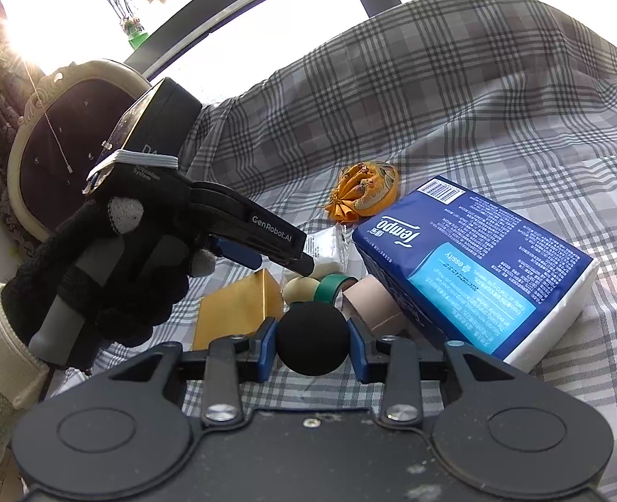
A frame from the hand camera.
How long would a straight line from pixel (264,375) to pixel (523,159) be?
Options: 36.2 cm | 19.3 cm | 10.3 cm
36.2 cm
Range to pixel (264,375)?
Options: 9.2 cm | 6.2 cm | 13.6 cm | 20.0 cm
9.2 cm
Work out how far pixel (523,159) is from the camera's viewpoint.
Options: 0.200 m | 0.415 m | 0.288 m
0.288 m
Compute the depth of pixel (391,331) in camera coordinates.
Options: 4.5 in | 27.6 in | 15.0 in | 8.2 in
8.2 in
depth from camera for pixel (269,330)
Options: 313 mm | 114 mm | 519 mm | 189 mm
114 mm
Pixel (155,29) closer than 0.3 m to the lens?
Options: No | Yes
No
